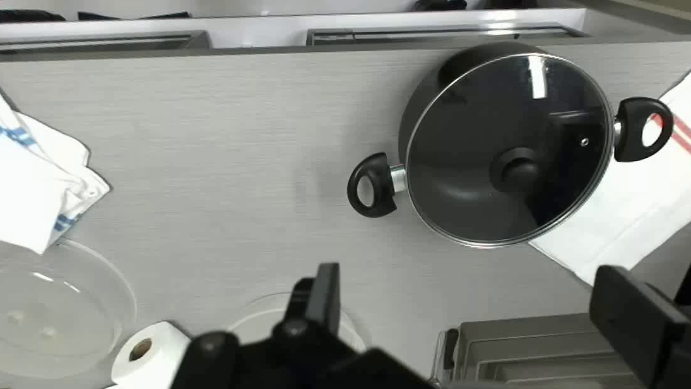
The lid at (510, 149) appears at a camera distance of 0.518 m.
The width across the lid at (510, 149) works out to 0.241 m.
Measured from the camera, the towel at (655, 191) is 0.720 m away.
